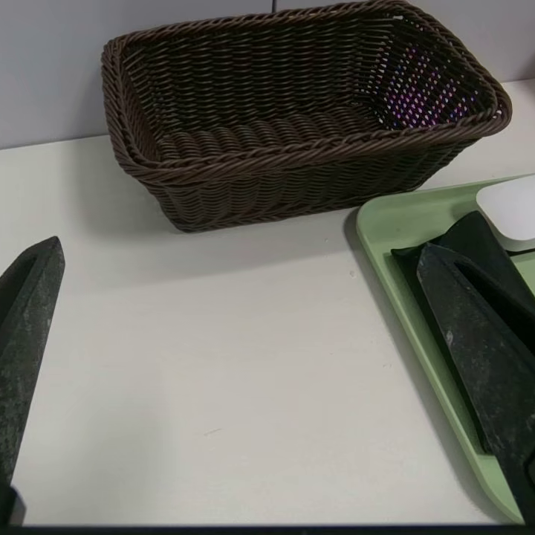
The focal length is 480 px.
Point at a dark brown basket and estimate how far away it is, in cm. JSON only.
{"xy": [290, 112], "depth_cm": 50.0}
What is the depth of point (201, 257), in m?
0.402
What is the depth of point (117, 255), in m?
0.408
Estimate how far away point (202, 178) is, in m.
0.323
